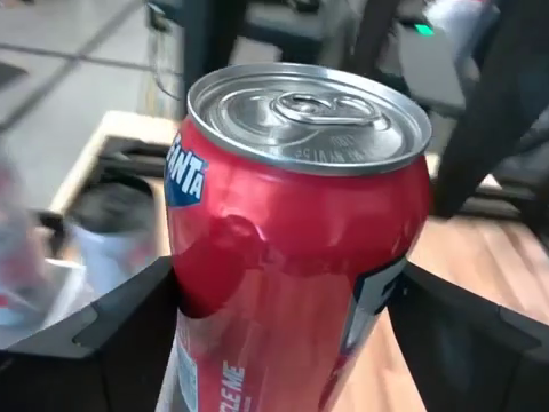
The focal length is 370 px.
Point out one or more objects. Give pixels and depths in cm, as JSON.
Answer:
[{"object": "red can", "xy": [286, 242], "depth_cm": 7.0}]

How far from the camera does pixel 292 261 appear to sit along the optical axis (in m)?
0.07

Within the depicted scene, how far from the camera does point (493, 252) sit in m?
0.60

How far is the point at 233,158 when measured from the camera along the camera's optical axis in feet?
0.23

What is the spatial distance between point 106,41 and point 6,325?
319.4cm

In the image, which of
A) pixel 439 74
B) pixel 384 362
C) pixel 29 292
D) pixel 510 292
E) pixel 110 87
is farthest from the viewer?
pixel 110 87

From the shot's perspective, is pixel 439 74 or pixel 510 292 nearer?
pixel 510 292

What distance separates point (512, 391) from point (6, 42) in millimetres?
3471

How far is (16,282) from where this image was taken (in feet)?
0.79

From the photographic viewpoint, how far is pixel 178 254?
0.278ft

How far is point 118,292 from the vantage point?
0.256ft

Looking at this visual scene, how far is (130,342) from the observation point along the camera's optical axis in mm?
67

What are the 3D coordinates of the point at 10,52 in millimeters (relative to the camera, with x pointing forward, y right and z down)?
(2508, -1885, -1101)

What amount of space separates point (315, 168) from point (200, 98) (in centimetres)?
3.2

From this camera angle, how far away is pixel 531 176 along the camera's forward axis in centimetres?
65.0

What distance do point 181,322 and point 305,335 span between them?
3.6 centimetres

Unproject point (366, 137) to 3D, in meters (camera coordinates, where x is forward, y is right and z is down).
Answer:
(0.079, 0.019, -0.014)

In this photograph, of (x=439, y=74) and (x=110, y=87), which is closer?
(x=439, y=74)
